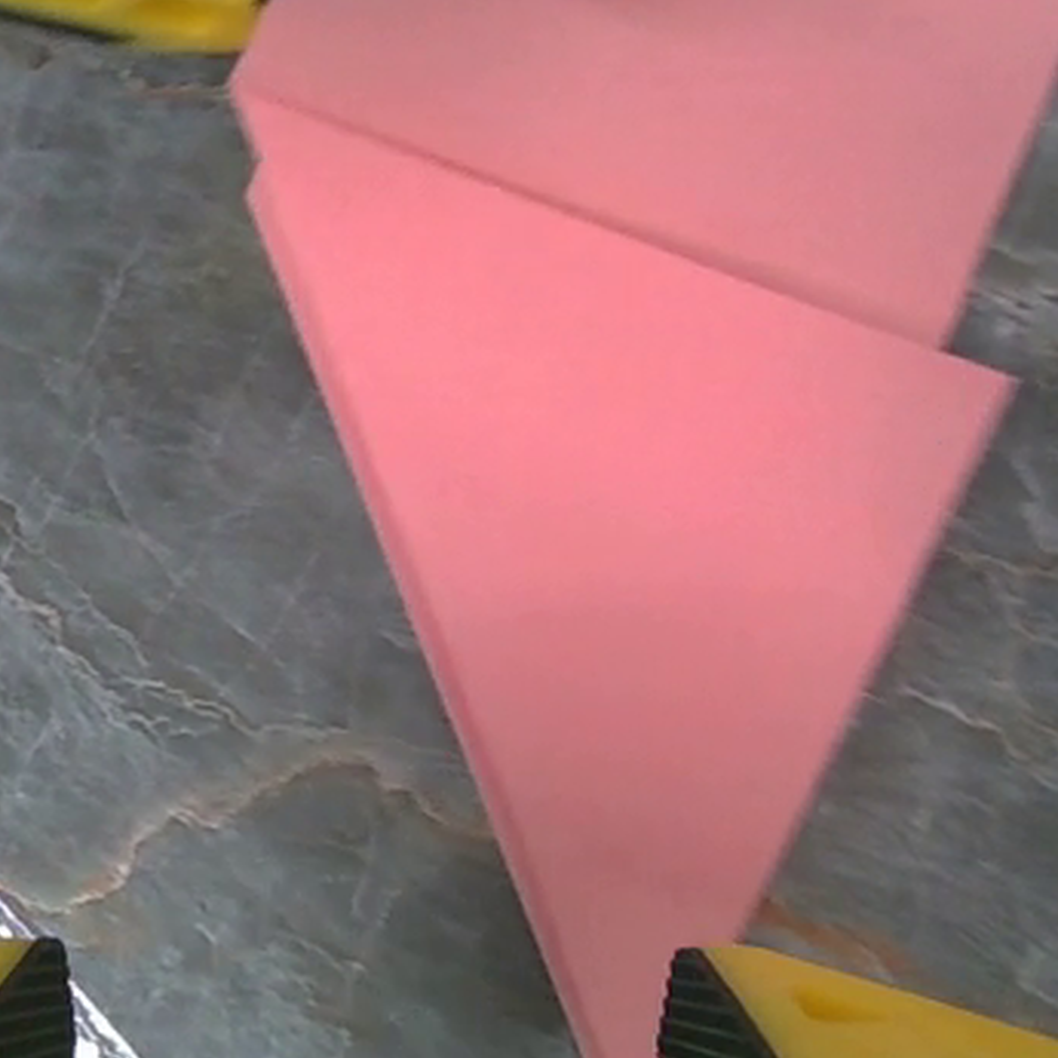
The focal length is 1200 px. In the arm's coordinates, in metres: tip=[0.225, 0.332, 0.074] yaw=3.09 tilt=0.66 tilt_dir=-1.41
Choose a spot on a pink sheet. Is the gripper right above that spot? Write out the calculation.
Pink sheet: at (798, 78)
Spot straight below the gripper: (447, 913)
Offset right in the image ~ 0.050 m
Offset up in the image ~ 0.108 m
Image right, in the arm's axes = (cos(yaw), sin(yaw)) = (cos(3.09), sin(3.09)) = (-0.999, 0.052)
Image up, in the arm's axes = (-sin(yaw), cos(yaw)) = (-0.052, -0.999)
Move = offset right * image right + offset up * image up = 0.050 * (-0.999, 0.052) + 0.108 * (-0.052, -0.999) = (-0.056, -0.105) m
New position = tip + move = (0.225, 0.332) + (-0.056, -0.105) = (0.169, 0.227) m
Length of the move = sqrt((-0.056)**2 + (-0.105)**2) = 0.119 m
Lined up (within 0.02 m)? 0.119 >= 0.02, so no
